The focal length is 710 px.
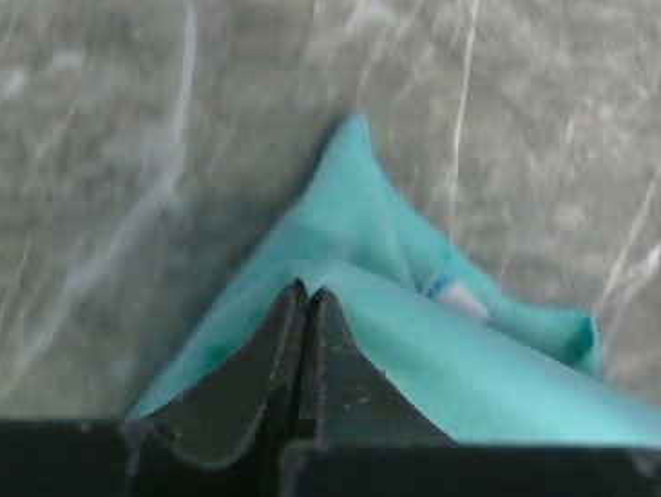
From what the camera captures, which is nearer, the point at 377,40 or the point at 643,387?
the point at 377,40

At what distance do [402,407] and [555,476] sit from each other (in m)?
0.06

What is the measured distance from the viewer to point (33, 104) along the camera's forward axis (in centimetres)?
18.3

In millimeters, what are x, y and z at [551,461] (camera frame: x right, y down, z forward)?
(10, 10, 33)

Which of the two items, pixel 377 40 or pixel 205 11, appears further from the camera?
pixel 377 40

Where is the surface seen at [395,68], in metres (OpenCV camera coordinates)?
(0.022, -0.062, 0.240)

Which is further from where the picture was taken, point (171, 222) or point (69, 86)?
point (171, 222)

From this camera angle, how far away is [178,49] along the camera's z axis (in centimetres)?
19.9

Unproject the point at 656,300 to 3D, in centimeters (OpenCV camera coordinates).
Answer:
(17.4, 2.7, 37.5)

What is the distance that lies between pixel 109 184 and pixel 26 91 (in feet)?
0.11

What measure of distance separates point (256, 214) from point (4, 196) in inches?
2.96

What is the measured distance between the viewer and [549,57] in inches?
10.97

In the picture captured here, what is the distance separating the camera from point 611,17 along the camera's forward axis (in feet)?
0.95

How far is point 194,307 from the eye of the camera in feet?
0.74

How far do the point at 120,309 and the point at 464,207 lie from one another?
0.447 ft

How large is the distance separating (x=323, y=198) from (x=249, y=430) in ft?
0.52

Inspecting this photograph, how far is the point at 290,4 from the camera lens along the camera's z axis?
213 millimetres

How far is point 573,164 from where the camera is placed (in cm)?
30.6

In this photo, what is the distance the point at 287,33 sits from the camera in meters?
0.21

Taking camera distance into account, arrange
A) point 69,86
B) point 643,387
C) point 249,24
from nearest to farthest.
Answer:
point 69,86, point 249,24, point 643,387

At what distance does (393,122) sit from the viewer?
24.7cm

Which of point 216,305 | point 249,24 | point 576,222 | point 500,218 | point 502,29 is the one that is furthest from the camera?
point 576,222

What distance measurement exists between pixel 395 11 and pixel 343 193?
6.3cm
